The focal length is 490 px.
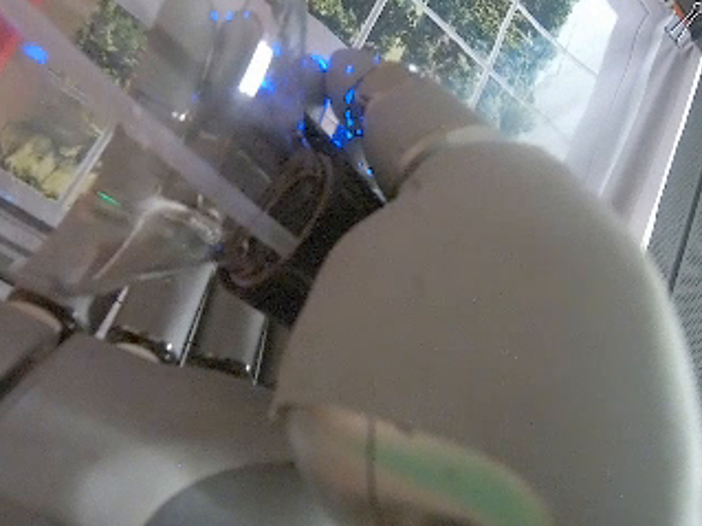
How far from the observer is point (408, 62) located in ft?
2.38

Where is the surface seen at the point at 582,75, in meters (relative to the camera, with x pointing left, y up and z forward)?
(-0.388, 0.296, 0.887)

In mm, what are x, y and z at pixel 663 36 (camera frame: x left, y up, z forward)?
(-575, 392, 984)

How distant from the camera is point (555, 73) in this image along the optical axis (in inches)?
33.87

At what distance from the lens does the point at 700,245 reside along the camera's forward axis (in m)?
1.60

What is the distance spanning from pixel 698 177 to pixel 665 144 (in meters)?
0.95

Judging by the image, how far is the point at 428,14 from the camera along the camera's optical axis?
2.447ft

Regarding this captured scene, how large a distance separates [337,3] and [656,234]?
147.3 cm

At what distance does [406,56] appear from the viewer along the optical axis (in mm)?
723

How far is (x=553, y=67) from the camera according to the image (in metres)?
0.86

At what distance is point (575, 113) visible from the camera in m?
0.87

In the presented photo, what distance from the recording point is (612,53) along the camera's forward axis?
0.92 m

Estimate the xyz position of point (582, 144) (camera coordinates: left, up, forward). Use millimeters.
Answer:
(-383, 186, 876)

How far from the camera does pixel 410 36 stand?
0.73 meters

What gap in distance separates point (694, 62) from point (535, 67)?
400 mm
